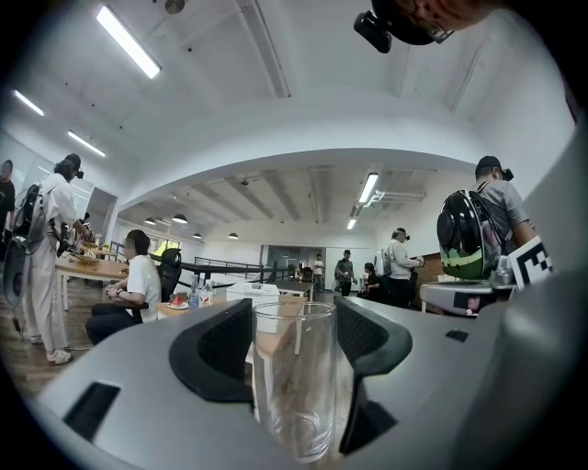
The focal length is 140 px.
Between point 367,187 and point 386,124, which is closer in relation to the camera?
point 386,124

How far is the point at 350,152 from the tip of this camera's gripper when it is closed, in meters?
1.405

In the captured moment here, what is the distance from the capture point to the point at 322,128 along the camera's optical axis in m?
1.250

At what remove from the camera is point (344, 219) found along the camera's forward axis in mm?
6266

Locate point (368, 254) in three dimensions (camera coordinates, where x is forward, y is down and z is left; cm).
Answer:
(579.7, 109.7, -352.3)

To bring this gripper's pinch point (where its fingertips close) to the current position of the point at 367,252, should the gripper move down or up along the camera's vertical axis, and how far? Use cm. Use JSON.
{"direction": "down", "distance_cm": 96.1}

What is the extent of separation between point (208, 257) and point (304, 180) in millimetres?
6192

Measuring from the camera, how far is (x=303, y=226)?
662.0 cm

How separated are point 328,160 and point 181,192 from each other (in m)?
5.883

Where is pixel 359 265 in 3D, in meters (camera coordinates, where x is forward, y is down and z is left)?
(5.773, 1.583, -3.063)

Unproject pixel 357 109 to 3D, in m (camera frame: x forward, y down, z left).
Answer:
(1.236, -1.450, -0.787)

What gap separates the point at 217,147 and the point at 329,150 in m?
1.548

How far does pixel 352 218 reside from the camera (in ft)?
14.882

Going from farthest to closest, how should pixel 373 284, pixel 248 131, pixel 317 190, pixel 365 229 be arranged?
pixel 365 229, pixel 317 190, pixel 373 284, pixel 248 131

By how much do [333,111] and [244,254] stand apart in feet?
21.191

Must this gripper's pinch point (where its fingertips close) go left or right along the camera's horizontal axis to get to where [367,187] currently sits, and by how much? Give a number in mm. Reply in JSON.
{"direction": "right", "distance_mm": 1664}

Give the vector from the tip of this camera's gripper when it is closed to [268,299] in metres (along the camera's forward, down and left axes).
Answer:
(0.505, 0.277, 0.119)

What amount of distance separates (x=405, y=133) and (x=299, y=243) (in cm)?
565.0

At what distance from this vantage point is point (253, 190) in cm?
504.6

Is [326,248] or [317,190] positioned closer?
[317,190]

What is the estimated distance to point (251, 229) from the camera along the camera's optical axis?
7.039 meters

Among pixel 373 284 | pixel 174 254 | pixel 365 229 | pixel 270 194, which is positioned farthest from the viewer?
pixel 365 229

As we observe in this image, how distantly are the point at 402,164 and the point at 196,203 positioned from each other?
7168mm

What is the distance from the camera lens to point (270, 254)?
6682mm

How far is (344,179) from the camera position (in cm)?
358.3

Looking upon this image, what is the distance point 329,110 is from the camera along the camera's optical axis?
1322 mm

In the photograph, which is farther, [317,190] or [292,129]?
[317,190]
